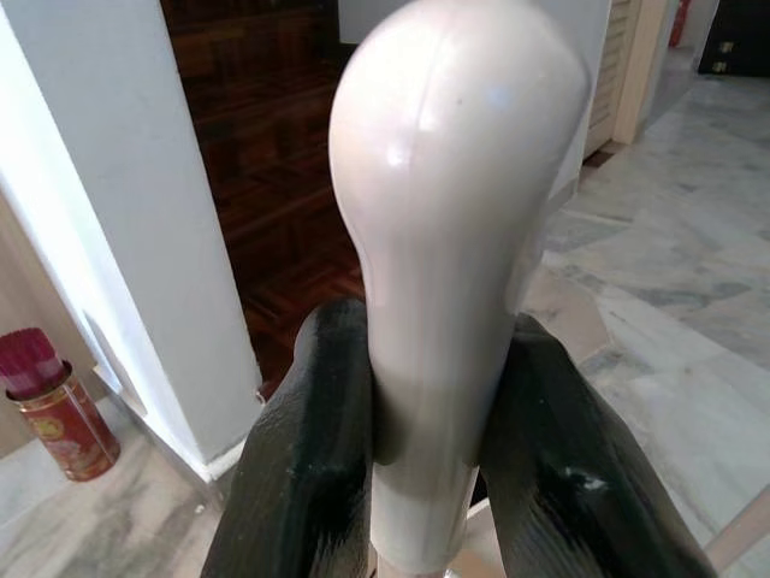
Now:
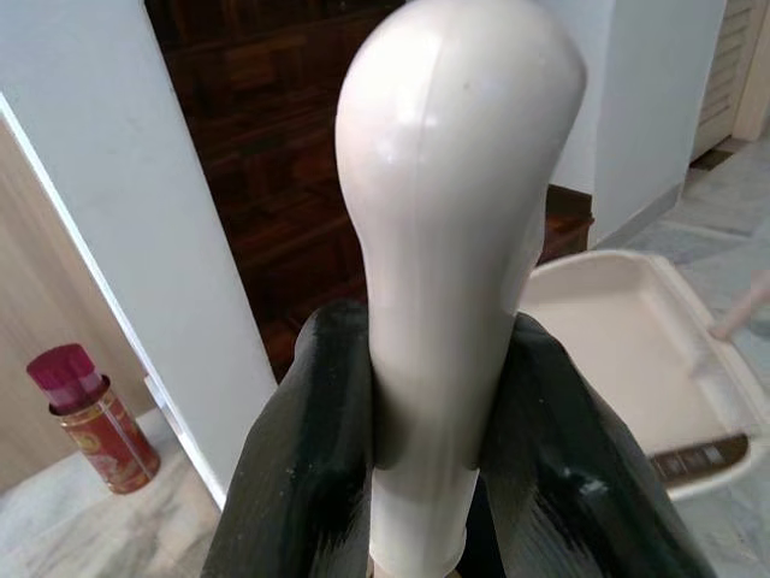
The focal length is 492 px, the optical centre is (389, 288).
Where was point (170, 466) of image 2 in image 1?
[131, 450]
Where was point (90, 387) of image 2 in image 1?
[52, 371]
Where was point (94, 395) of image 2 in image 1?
[56, 380]
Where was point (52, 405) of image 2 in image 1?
[9, 390]
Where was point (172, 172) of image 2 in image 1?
[176, 152]
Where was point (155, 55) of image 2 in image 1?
[168, 44]
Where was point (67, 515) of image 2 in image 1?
[23, 508]
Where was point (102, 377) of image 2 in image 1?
[63, 362]
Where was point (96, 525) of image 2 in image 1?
[59, 513]
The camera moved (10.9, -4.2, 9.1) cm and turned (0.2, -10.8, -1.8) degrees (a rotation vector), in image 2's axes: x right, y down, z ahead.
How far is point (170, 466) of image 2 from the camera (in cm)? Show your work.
In image 1: (131, 450)
Lens distortion: small
Corrected for the turn = (131, 450) rotated by (-0.2, 10.8, 1.8) degrees = (235, 433)
Disparity in x = 235 - 170 = 65 px
Pixels from centre = 235 - 389 = -154 px
Depth = (focal length * move right - pixels from centre * move ahead) / disparity = (492 * 10.9 - (-154) * 9.1) / 65 = (5362.8 - (-1401.4)) / 65 = 6764.2 / 65 = 104.1 cm
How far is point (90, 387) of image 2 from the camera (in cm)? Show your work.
In image 1: (52, 371)
Lens distortion: small
Corrected for the turn = (52, 371) rotated by (-0.2, 10.8, 1.8) degrees = (172, 356)
Disparity in x = 172 - 90 = 82 px
Pixels from centre = 172 - 389 = -217 px
Depth = (focal length * move right - pixels from centre * move ahead) / disparity = (492 * 10.9 - (-217) * 9.1) / 82 = (5362.8 - (-1974.7)) / 82 = 7337.5 / 82 = 89.5 cm
